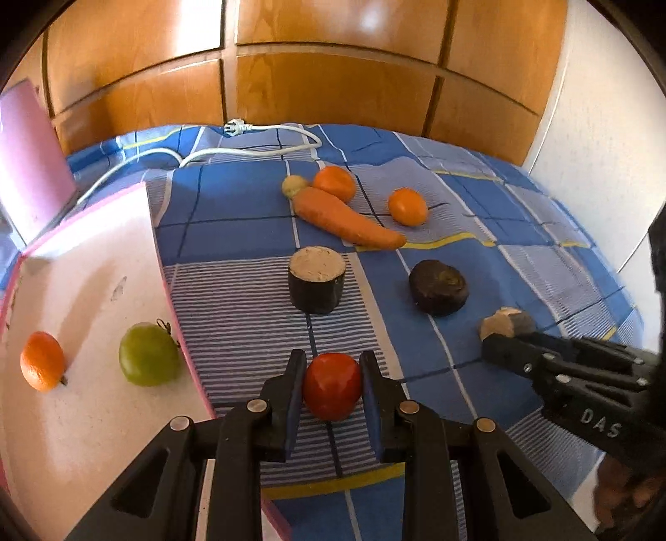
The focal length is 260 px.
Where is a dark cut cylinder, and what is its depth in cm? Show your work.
Position in the image: (315, 267)
Endpoints: (312, 313), (318, 246)
Span in the image = √((318 - 312)² + (313 - 246)²) = 67 px
Physical span ≈ 4.1 cm
Distance from the camera = focal length · physical span / span in the image = 260 · 4.1 / 67 = 15.9 cm
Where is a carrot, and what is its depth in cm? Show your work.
Position in the image: (317, 207)
Endpoints: (340, 237), (353, 210)
Span in the image = √((353 - 340)² + (237 - 210)²) = 30 px
Physical span ≈ 2.4 cm
Distance from the camera = focal length · physical span / span in the image = 260 · 2.4 / 30 = 20.8 cm
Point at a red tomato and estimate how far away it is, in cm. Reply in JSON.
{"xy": [331, 385], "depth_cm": 10.0}
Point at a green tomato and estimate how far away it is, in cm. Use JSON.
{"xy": [149, 356], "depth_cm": 9.4}
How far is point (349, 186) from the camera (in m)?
0.218
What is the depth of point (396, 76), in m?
0.333
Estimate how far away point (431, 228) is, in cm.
22.4
